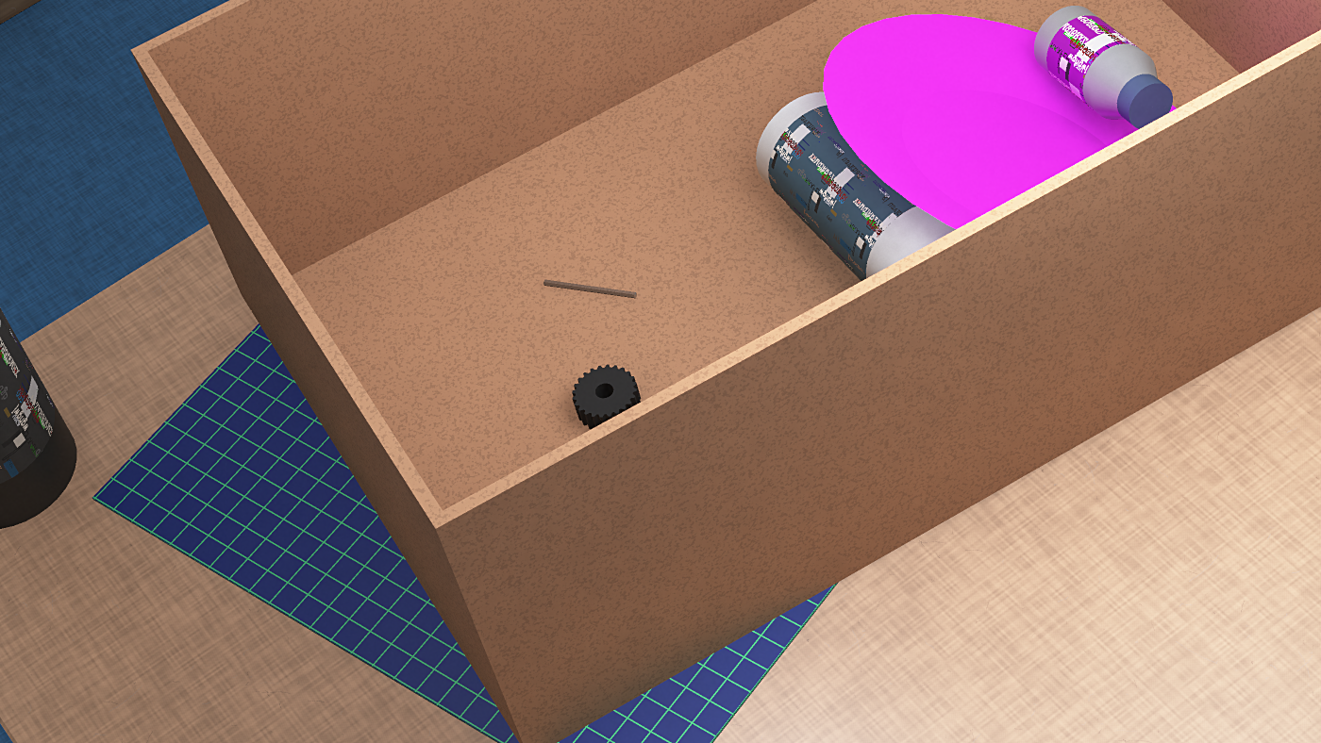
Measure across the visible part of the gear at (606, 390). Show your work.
True span: about 3.8 cm
Opposite edges: (576, 407), (632, 376)
Span in the image = sqrt((632 - 576)^2 + (407 - 376)^2) = 64 px
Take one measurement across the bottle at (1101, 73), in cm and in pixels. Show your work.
True span: about 4.4 cm
Opposite edges: (1081, 99), (1128, 40)
Span in the image = sqrt((1128 - 1081)^2 + (99 - 40)^2) = 75 px
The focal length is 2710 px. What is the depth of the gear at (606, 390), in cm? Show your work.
Distance from the camera = focal length * true span / span in the image = 2710 * 3.8 / 64 = 160.9 cm
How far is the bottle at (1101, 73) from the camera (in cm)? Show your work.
Distance from the camera = focal length * true span / span in the image = 2710 * 4.4 / 75 = 159.0 cm
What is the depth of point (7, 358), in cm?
154.3
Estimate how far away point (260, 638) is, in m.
1.53
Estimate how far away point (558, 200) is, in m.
1.70
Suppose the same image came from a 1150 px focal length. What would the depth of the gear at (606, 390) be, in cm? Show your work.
Distance from the camera = focal length * true span / span in the image = 1150 * 3.8 / 64 = 68.3 cm
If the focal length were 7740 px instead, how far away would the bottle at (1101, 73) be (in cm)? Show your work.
Distance from the camera = focal length * true span / span in the image = 7740 * 4.4 / 75 = 454.1 cm
